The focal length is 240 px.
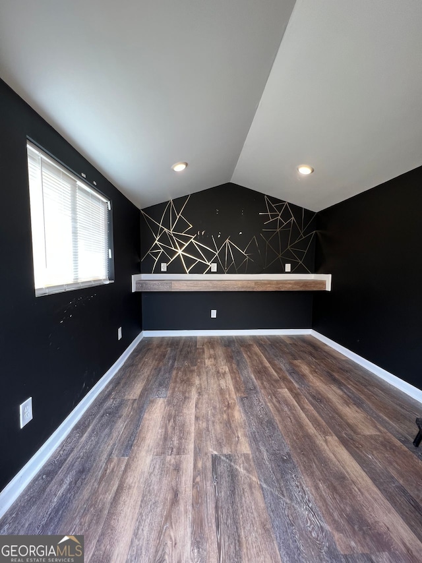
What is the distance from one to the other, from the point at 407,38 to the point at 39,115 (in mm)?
1989

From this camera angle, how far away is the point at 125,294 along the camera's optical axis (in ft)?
9.73

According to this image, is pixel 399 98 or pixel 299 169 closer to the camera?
pixel 399 98

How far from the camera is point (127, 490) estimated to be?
1198 mm

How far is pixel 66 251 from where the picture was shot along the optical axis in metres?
1.72

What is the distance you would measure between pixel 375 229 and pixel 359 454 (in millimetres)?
2191

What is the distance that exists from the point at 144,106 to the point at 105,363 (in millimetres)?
2166

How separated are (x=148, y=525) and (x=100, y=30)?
2.16 meters

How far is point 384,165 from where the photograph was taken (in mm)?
2201

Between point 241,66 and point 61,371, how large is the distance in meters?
2.25

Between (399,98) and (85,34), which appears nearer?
(85,34)

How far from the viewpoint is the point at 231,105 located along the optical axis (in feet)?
5.89

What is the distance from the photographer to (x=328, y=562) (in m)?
0.92

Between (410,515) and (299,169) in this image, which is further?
(299,169)

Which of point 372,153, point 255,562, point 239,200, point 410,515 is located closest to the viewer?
point 255,562

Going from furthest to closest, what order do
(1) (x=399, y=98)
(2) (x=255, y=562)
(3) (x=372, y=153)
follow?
(3) (x=372, y=153) > (1) (x=399, y=98) > (2) (x=255, y=562)

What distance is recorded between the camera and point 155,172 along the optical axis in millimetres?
2557

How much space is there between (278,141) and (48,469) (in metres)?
3.00

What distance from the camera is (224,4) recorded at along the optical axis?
107cm

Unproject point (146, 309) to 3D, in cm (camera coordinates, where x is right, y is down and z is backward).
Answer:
(-103, 44, -374)

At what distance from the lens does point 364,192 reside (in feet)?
9.02

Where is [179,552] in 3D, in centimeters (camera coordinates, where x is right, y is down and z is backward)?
(-13, 108, -94)

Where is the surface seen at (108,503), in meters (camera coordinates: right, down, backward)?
(-0.49, 1.06, -1.13)
